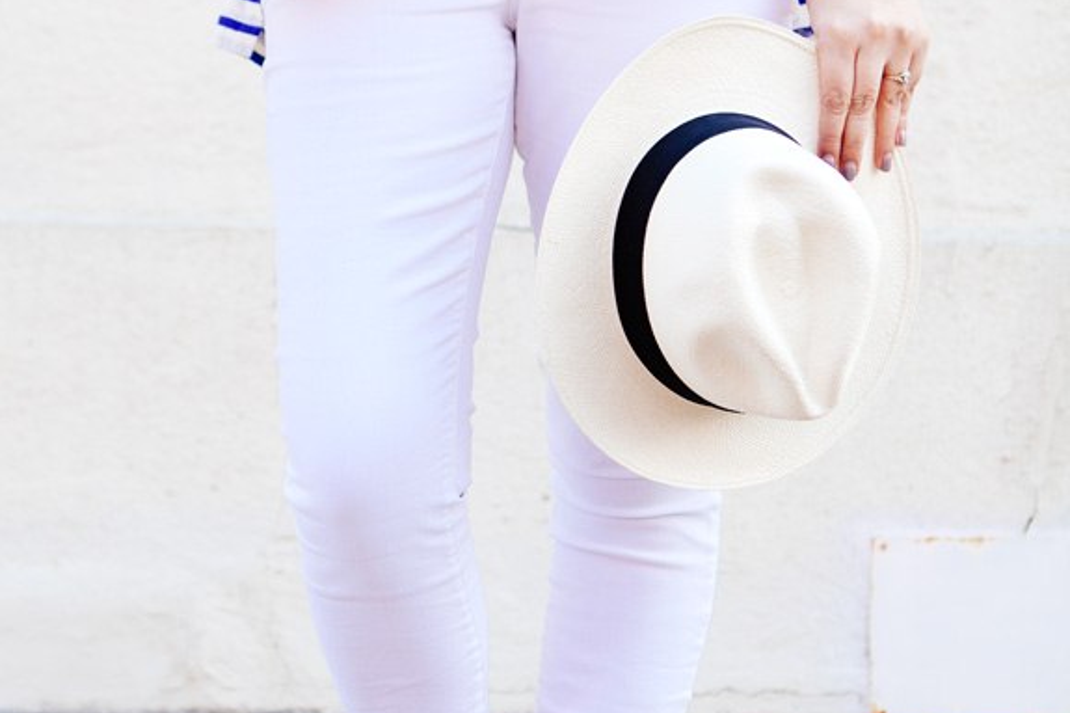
nearer item, the straw panama hat located at (721, 265) vs the spot at pixel (434, 587) ... The straw panama hat located at (721, 265).
camera depth of the spot at pixel (843, 134) ... 4 ft.
measured distance the spot at pixel (637, 557) to the straw panama hat located at (721, 265) ... 1 ft.
depth at the white jeans located at (402, 339) ... 4 ft.
the spot at pixel (637, 557) depth ... 5 ft.
